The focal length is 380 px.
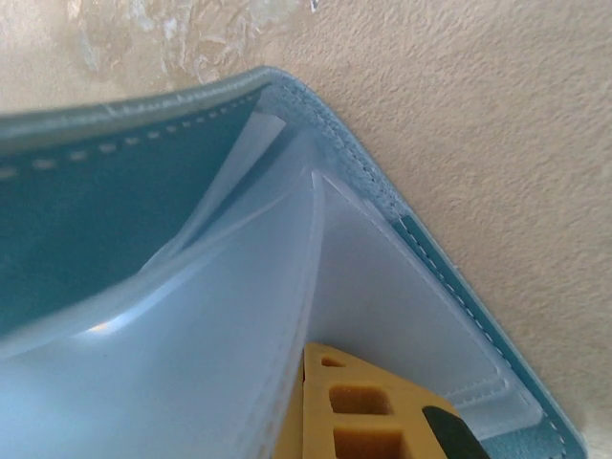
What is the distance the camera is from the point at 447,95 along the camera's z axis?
6.5 centimetres

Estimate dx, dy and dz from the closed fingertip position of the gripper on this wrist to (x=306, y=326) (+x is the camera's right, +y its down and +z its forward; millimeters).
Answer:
(0, -10, -2)

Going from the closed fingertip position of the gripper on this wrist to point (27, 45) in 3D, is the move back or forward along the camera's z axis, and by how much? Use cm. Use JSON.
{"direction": "forward", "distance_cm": 2.1}

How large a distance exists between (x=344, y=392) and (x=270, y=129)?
5.6cm

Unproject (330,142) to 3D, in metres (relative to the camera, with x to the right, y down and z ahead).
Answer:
(0.005, -0.017, 0.077)

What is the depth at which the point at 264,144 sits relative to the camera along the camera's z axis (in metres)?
0.08

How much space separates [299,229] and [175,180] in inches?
1.21

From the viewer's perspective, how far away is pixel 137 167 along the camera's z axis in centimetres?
8.1

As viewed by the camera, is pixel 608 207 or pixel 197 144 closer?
pixel 608 207

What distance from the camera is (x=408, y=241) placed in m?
0.08

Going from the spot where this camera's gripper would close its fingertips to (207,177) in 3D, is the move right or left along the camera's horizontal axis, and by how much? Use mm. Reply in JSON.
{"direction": "left", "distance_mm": 23}

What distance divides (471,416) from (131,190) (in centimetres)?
9.0

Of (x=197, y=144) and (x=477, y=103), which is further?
(x=197, y=144)

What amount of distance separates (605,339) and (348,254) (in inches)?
1.90

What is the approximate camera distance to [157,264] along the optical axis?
0.335 feet

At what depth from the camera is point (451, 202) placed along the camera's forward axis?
0.07 m

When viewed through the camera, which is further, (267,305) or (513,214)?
(267,305)

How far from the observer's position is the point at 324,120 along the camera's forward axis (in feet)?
0.25

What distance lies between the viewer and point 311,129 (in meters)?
0.08

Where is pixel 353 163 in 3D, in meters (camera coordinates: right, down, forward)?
(0.010, -0.013, 0.076)

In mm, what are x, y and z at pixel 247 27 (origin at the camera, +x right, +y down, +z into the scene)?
(-12, -42, 79)

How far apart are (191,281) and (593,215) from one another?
0.09 m

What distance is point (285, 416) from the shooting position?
0.200 ft

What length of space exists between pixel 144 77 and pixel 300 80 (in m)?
0.05

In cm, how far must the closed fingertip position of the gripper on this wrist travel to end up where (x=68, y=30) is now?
11.1
